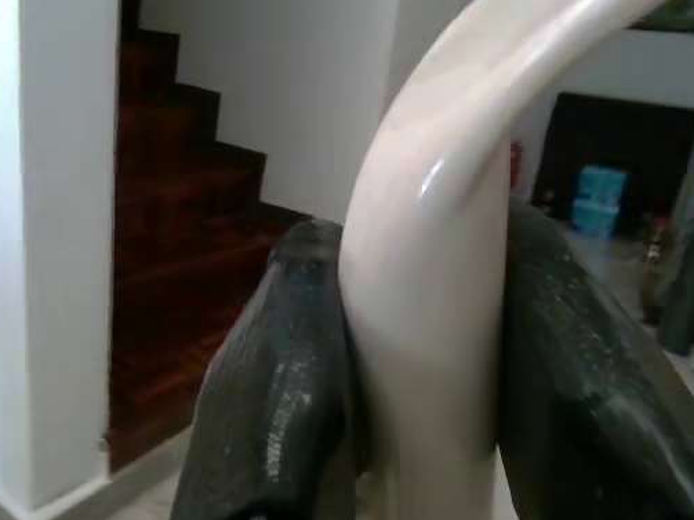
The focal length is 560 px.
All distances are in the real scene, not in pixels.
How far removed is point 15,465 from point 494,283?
1.06 metres

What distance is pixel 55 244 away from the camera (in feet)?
2.66

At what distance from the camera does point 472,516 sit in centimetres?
7.9

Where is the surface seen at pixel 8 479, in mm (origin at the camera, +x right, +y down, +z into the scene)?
(-557, 361, 925)

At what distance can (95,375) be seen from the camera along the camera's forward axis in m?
0.93

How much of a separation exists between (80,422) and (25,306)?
241mm

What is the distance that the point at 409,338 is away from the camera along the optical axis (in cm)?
6.4

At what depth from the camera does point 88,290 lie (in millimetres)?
876

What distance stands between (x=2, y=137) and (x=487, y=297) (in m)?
0.87

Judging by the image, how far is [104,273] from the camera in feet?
2.91

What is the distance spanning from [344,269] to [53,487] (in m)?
1.05

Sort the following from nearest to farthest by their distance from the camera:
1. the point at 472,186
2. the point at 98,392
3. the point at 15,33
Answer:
the point at 472,186
the point at 15,33
the point at 98,392

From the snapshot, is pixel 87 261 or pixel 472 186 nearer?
pixel 472 186

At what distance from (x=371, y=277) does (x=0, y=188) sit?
87.9cm

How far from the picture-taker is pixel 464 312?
0.06 m

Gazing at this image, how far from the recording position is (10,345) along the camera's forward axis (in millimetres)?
849

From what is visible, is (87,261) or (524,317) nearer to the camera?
(524,317)

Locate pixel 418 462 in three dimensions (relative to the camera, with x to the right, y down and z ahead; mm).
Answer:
(9, 25, 72)

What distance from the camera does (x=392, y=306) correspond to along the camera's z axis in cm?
6.3

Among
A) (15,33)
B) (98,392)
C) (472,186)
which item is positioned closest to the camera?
(472,186)

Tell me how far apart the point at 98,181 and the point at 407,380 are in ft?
2.86

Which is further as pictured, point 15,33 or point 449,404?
point 15,33

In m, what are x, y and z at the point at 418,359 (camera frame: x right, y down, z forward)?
(0.008, 0.011, 0.065)
